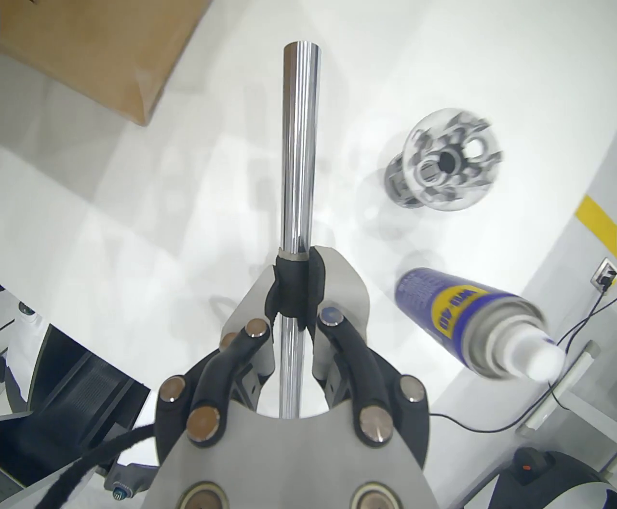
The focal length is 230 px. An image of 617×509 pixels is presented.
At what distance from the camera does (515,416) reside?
0.85m

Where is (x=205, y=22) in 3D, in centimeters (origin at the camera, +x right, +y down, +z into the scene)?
(-7.9, -19.7, 17.6)

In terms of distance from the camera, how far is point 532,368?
8.7 centimetres

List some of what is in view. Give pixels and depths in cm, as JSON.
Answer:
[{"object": "spool", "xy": [444, 159], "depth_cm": 13.2}, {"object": "box", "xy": [95, 52], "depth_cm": 12.0}, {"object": "rod", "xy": [299, 143], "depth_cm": 10.3}]

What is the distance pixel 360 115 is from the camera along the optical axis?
181 millimetres

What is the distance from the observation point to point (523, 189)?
0.18 metres

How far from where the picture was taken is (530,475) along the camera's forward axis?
0.78 m

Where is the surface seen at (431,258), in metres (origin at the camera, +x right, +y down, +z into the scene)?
(0.111, 0.001, 0.195)

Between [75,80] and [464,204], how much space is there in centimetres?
24.3

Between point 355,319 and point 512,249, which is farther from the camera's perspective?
point 512,249

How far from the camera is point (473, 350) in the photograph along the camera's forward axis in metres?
0.11

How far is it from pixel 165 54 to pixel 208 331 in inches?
9.04

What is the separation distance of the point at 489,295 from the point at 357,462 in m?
0.11

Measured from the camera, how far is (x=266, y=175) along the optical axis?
0.631 ft

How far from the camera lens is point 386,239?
19.5cm

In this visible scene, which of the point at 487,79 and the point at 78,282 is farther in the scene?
the point at 78,282

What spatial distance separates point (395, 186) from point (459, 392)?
997 millimetres
